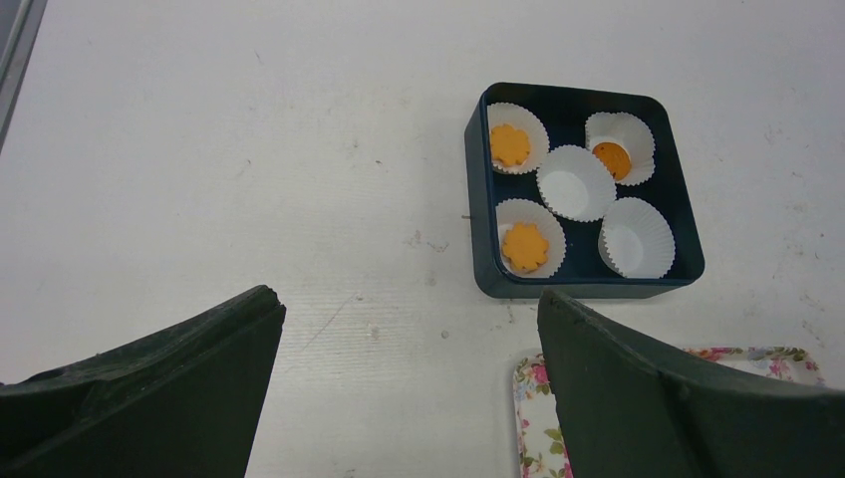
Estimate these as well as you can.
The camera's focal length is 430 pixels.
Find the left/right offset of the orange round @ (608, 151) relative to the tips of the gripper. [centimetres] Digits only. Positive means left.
-19.5
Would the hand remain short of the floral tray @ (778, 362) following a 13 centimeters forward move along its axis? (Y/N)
N
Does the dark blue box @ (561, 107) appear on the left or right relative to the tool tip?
right
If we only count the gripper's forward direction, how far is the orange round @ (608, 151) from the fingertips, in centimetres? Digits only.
27.4
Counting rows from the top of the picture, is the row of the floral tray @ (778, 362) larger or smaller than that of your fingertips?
larger
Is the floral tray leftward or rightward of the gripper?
right
